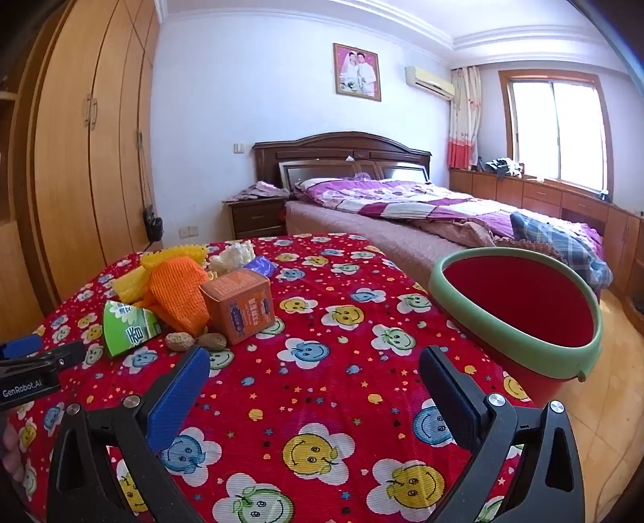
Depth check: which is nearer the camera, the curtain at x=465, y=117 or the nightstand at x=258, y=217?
the nightstand
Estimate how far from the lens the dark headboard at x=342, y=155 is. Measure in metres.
approx. 2.203m
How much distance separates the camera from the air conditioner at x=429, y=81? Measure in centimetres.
approx. 212.7cm
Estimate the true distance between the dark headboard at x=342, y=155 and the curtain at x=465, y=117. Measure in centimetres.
approx. 202.9cm
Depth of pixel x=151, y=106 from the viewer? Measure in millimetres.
approx. 1357mm
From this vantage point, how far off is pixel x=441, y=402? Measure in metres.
approx. 0.079m
